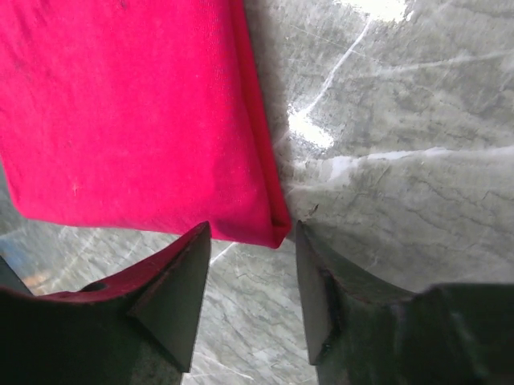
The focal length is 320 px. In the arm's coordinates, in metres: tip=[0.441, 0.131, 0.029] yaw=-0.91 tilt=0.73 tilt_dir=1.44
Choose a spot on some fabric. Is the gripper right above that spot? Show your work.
Fabric: at (134, 127)
Spot straight below the gripper: (251, 230)
Error right in the image ≈ -0.072 m
Error up in the image ≈ 0.041 m
Image right, in the arm's axes = (cos(yaw), sin(yaw)) = (cos(-0.91), sin(-0.91)) = (0.614, -0.790)
Image up, in the arm's axes = (-sin(yaw), cos(yaw)) = (0.790, 0.614)
Move = error right · image right + error up · image up = -0.072 · (0.614, -0.790) + 0.041 · (0.790, 0.614) = (-0.012, 0.082) m
Target = tip + move = (0.441, 0.131) + (-0.012, 0.082) = (0.429, 0.213) m
Length of the move = √((-0.012)² + 0.082²) = 0.083 m
Lined up (within 0.02 m)? 0.083 ≥ 0.02, so no
